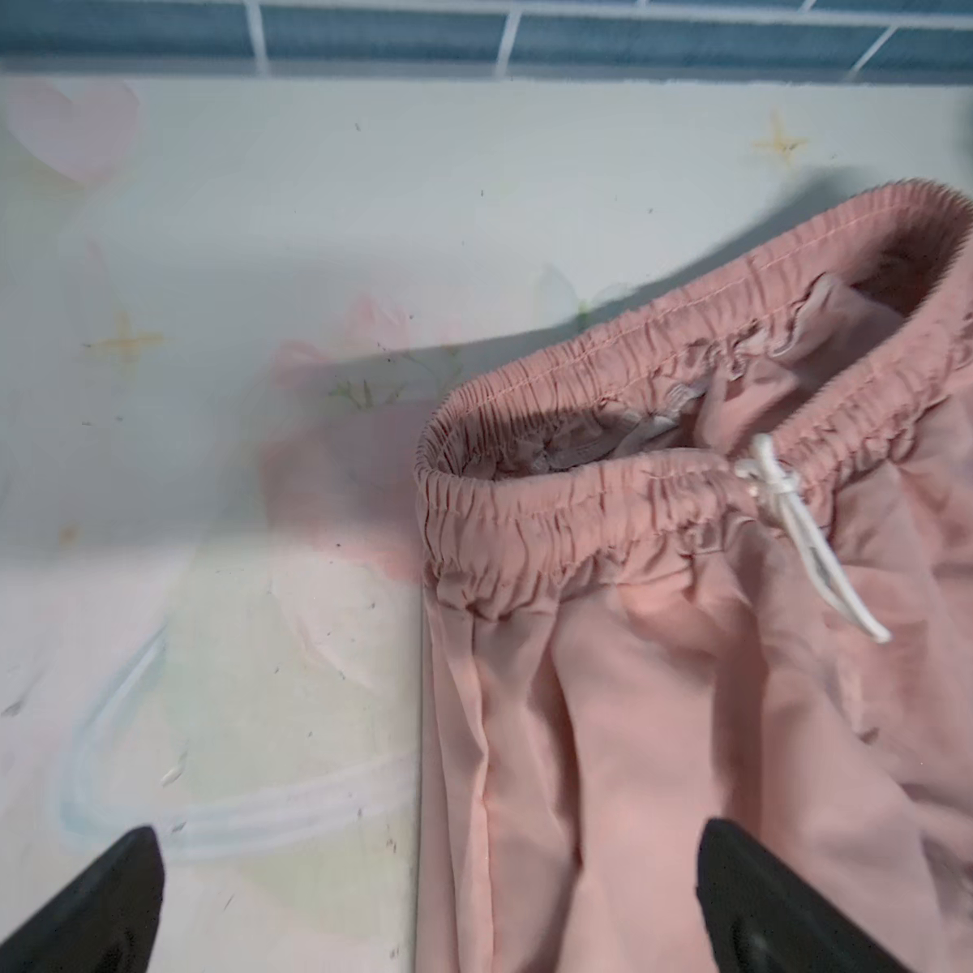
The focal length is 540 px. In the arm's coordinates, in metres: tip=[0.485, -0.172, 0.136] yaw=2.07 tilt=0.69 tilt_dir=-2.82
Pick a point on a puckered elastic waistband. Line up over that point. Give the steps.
Puckered elastic waistband: pixel (532, 525)
Spot straight below the gripper: (376, 738)
Offset right in the image ≈ 0.050 m
Offset up in the image ≈ 0.071 m
Image right, in the arm's axes = (cos(yaw), sin(yaw)) = (cos(2.07), sin(2.07)) = (-0.479, 0.878)
Image up, in the arm's axes = (-sin(yaw), cos(yaw)) = (-0.878, -0.479)
Move = offset right × image right + offset up × image up = 0.050 × (-0.479, 0.878) + 0.071 × (-0.878, -0.479) = (-0.086, 0.010) m
Target = tip + move = (0.485, -0.172) + (-0.086, 0.010) = (0.399, -0.162) m
Length of the move = √((-0.086)² + 0.010²) = 0.087 m
Lined up before moving (within 0.02 m)? 0.087 ≥ 0.02, so no
